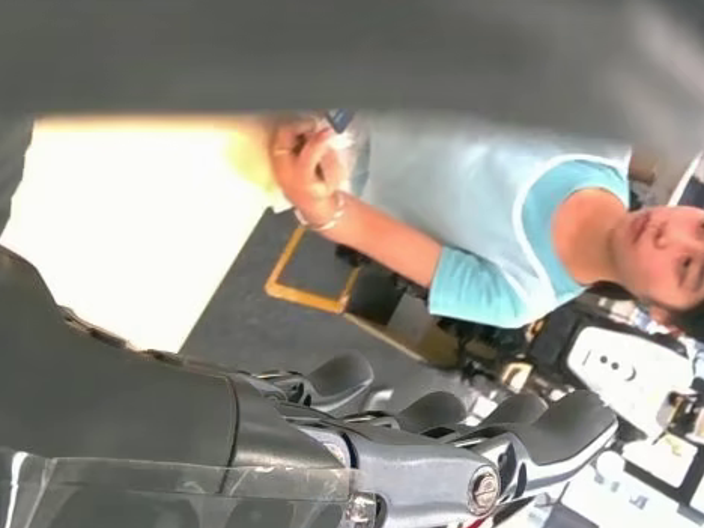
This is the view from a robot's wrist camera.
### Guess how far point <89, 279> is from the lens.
Estimated at 56.2 cm.

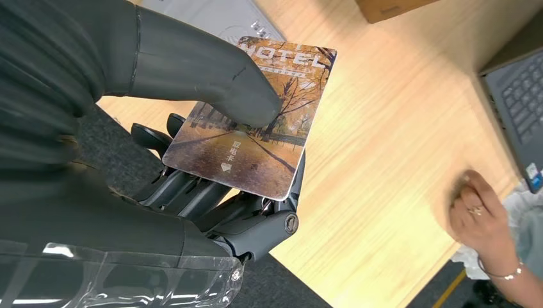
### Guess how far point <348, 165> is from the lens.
Estimated at 34.4 cm.

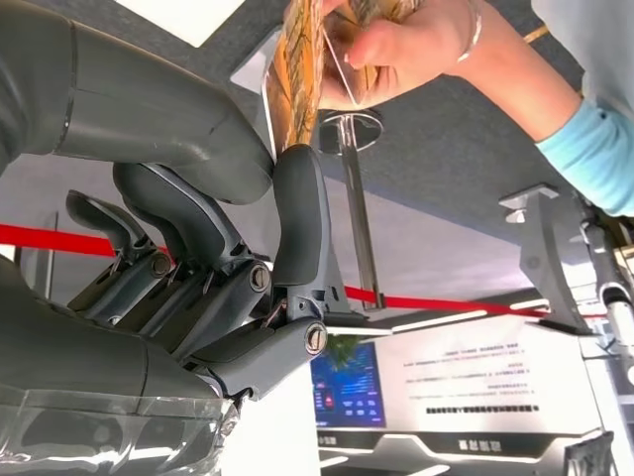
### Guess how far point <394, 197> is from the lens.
Estimated at 307.1 cm.

